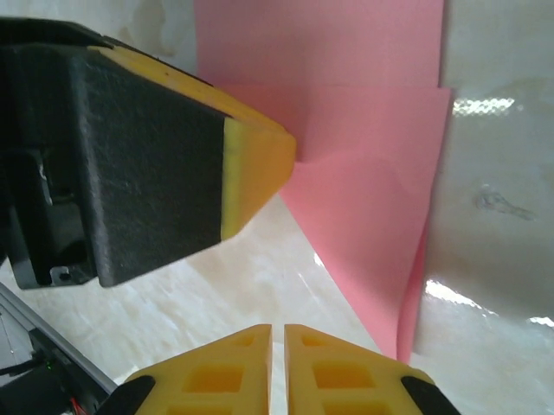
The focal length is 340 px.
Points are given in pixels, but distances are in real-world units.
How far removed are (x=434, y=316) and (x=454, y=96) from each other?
66mm

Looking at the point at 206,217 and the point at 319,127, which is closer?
the point at 206,217

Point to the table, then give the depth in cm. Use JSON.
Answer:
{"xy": [174, 284], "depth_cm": 20.1}

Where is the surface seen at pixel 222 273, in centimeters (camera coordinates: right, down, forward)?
(-2.7, 3.1, 16.9)

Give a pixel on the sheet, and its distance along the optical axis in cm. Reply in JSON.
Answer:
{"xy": [363, 174], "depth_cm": 10.9}

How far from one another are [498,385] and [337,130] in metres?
0.092

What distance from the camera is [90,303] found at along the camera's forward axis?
11.67 inches

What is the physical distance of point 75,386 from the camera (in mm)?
365

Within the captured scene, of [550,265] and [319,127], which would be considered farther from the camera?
[319,127]

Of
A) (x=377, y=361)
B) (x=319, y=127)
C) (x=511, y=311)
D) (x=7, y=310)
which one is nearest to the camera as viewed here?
(x=377, y=361)

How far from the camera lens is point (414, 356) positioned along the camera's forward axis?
115mm

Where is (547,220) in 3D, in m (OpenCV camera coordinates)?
(0.067, 0.002, 0.083)

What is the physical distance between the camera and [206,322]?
0.190 metres

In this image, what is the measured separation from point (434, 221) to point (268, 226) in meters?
0.065

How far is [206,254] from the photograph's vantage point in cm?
17.3

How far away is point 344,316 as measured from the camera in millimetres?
129

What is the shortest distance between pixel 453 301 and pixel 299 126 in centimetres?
7.5

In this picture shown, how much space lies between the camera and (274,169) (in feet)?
0.347

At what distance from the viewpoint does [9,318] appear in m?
0.478
